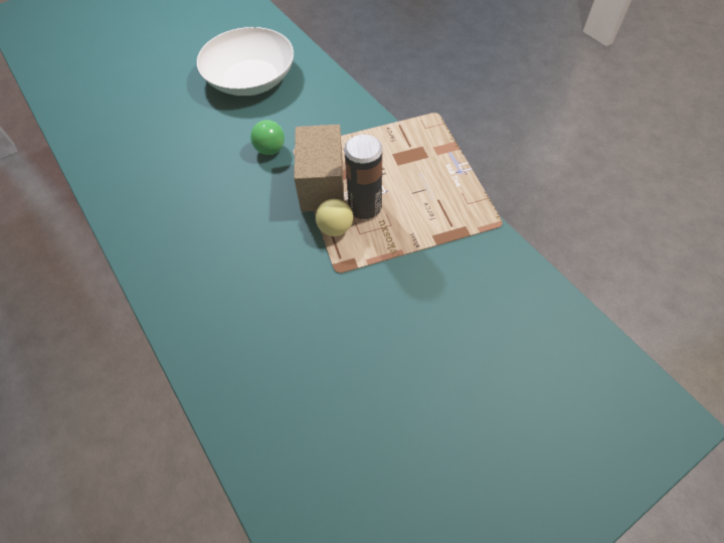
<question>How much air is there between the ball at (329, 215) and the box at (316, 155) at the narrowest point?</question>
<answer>0.3 inches</answer>
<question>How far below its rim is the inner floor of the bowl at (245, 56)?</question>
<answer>1.8 inches</answer>
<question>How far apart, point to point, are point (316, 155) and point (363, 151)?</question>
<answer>4.1 inches</answer>
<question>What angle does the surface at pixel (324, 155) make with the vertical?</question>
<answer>90°</answer>
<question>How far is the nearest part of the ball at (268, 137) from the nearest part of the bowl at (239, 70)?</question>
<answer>3.4 inches</answer>
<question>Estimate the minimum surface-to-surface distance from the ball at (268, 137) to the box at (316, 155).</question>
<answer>1.4 inches</answer>
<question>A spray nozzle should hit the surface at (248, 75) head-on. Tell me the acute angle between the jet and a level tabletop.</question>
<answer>90°</answer>
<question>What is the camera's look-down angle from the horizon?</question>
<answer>59°</answer>
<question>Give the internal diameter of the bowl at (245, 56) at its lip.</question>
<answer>6.9 inches</answer>
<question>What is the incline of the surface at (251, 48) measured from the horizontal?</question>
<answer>43°</answer>
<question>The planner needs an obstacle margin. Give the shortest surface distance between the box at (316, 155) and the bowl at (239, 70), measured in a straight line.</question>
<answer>6.4 inches</answer>
